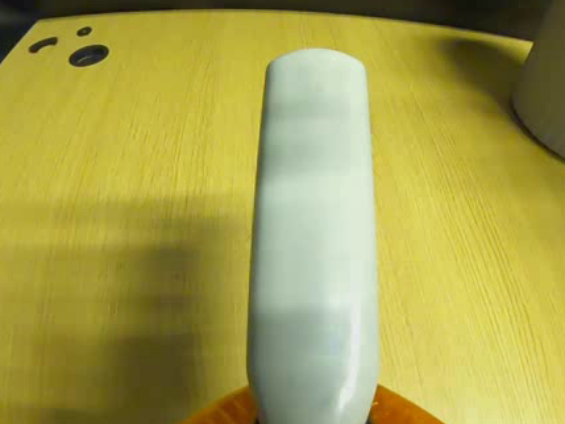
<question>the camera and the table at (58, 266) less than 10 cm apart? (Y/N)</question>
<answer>N</answer>
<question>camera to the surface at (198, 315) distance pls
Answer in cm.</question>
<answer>26.7</answer>
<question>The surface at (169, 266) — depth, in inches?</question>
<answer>11.3</answer>
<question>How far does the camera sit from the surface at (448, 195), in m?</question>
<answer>0.351</answer>
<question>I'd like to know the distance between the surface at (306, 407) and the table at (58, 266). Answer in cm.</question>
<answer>24.7</answer>
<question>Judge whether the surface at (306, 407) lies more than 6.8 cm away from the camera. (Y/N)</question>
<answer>Y</answer>
